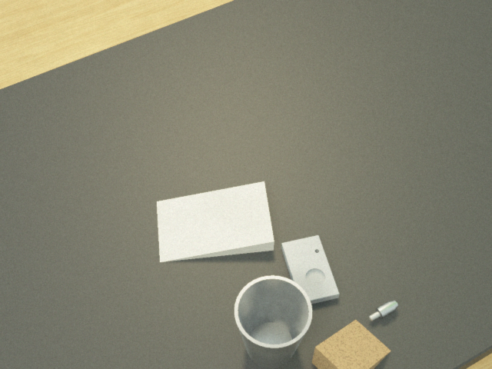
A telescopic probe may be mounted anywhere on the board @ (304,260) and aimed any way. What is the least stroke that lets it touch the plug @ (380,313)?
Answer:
1.4 in
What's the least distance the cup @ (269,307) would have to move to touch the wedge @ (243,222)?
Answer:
3.0 in
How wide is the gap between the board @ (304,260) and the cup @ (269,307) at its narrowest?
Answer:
1.0 in
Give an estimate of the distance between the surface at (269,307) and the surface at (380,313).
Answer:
4.4 in
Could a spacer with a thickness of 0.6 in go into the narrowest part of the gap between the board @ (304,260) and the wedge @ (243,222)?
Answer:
no
